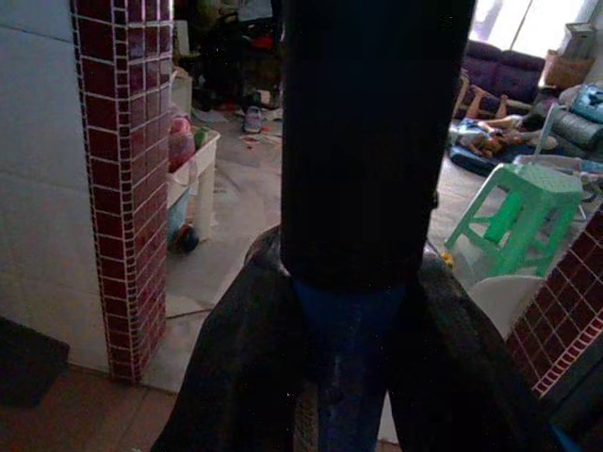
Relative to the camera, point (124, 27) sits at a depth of 50.7 cm.
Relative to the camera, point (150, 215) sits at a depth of 74.4 cm.
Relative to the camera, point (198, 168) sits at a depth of 112.8 cm.
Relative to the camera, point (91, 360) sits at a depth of 87.8 cm.
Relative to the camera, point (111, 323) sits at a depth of 79.4 cm.
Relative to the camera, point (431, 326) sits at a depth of 6.1 cm.
